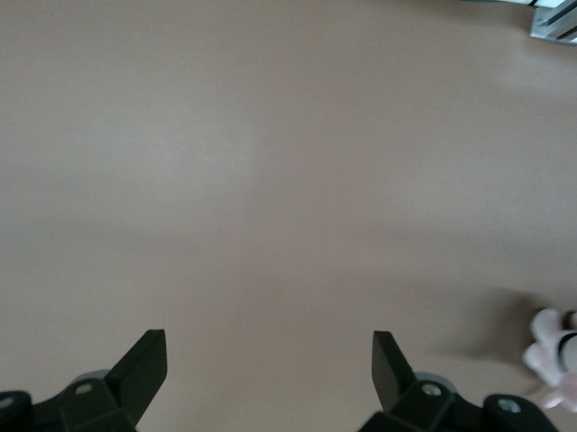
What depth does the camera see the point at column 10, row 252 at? That's 22.8 in.
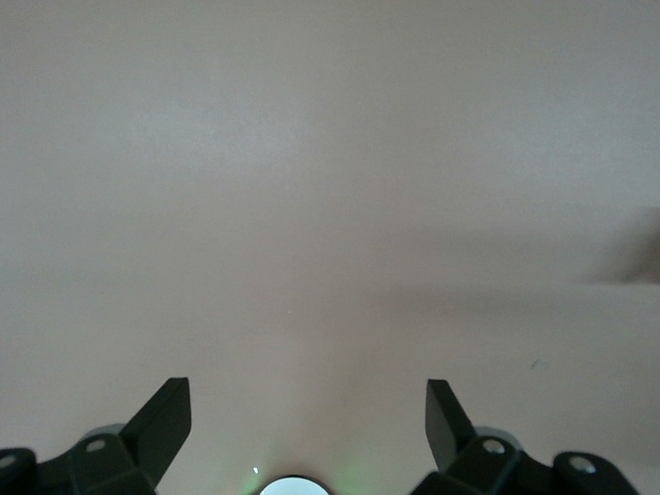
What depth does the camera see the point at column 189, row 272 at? That's 25.4 in.
